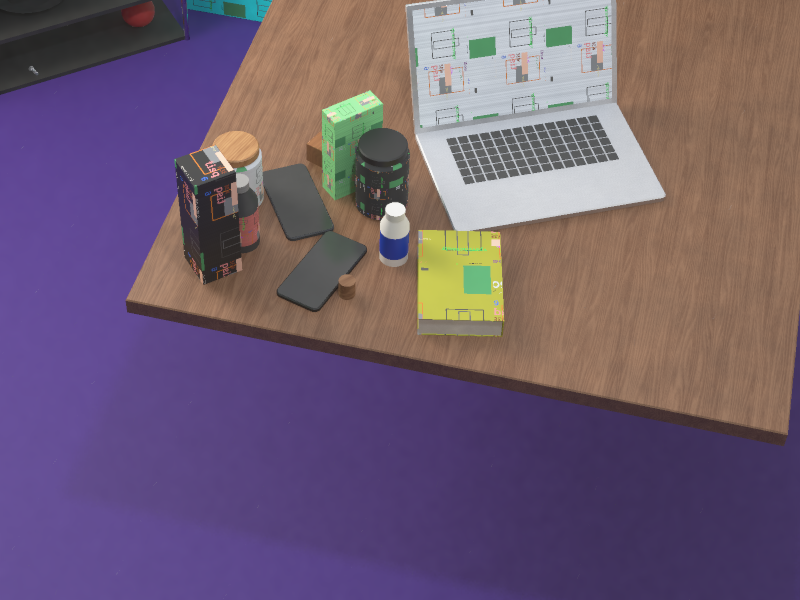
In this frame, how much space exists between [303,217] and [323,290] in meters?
0.16

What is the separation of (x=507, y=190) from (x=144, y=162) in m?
1.29

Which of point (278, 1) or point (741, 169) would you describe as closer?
point (741, 169)

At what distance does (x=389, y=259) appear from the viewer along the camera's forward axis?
242.5cm

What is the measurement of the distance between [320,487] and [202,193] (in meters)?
0.90

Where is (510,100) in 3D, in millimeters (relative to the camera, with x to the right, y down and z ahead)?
(184, -332, 2642)

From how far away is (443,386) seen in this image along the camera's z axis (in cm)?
316.5

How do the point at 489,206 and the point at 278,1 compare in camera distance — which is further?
the point at 278,1

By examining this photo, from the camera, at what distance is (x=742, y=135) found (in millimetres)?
2664

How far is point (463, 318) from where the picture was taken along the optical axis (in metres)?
2.32

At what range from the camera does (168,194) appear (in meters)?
3.51

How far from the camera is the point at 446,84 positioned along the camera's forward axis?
260.1cm

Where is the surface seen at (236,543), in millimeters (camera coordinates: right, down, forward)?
(-299, 445, 2902)

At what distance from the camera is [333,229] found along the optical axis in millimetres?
2483

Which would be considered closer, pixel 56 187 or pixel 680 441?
pixel 680 441

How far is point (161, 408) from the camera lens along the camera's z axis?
3.11 metres

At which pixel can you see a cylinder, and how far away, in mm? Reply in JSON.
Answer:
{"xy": [346, 287], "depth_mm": 2366}

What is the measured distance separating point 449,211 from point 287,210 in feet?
0.84

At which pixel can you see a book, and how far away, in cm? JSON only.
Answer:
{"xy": [460, 283], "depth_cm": 236.8}
